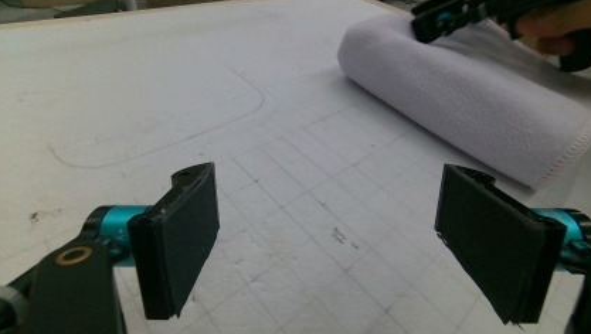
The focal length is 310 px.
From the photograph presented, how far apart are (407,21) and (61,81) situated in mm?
280

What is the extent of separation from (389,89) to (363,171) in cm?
8.7

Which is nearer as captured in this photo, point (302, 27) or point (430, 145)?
point (430, 145)

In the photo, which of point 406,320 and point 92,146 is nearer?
point 406,320

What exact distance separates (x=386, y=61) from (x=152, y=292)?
228 millimetres

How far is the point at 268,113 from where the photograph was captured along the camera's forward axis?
0.231 meters

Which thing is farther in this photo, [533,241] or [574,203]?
[574,203]

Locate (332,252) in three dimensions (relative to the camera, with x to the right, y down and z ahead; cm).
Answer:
(1.8, 4.2, 15.0)

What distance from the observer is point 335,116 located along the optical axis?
0.784ft

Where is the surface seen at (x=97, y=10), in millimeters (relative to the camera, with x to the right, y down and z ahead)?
(-1152, -910, 1781)

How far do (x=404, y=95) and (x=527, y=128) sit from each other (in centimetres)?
8.3

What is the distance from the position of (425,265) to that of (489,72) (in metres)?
0.151

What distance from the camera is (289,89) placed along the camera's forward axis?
0.261m

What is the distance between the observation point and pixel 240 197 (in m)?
0.169

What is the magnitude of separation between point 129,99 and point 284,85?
0.395 feet

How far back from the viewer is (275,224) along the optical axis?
159 mm

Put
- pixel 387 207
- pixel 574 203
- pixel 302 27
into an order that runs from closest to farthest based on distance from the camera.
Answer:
pixel 387 207 → pixel 574 203 → pixel 302 27

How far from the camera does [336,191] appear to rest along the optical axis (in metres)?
0.181

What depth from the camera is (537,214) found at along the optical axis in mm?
67

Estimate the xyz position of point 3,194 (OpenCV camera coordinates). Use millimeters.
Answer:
(-145, 14, 153)

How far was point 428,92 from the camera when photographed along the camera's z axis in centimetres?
22.2

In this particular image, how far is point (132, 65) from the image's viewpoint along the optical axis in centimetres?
26.0

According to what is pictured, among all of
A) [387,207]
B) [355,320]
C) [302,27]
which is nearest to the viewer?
[355,320]
